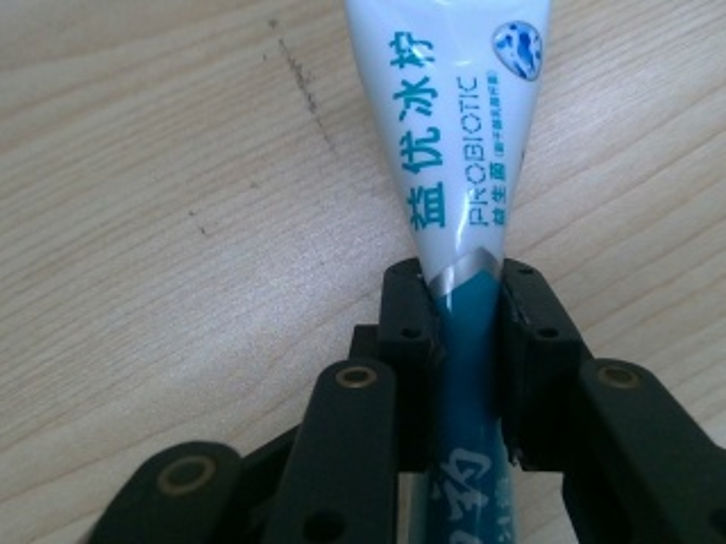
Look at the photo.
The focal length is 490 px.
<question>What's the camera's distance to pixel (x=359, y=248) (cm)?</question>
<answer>13.4 cm.</answer>
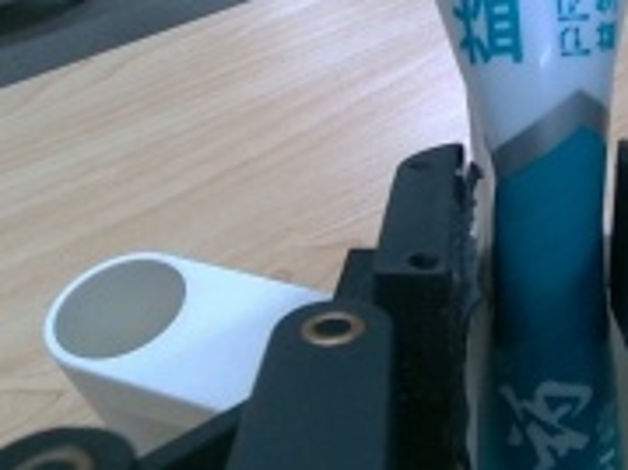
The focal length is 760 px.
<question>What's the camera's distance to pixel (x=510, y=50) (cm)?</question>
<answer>8.3 cm.</answer>
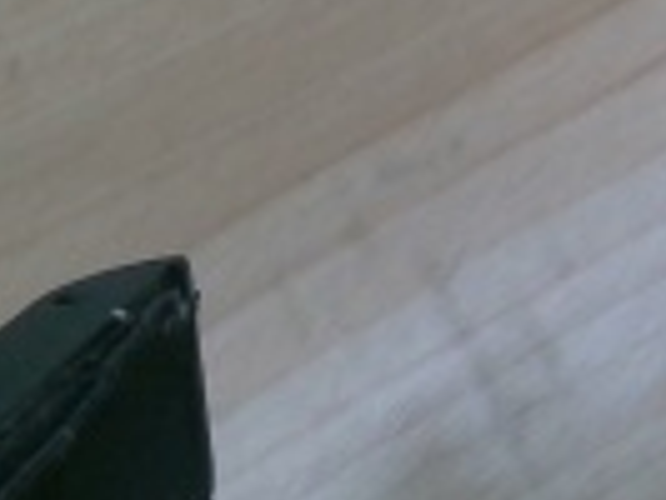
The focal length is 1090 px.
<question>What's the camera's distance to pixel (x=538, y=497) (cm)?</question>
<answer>13.3 cm.</answer>
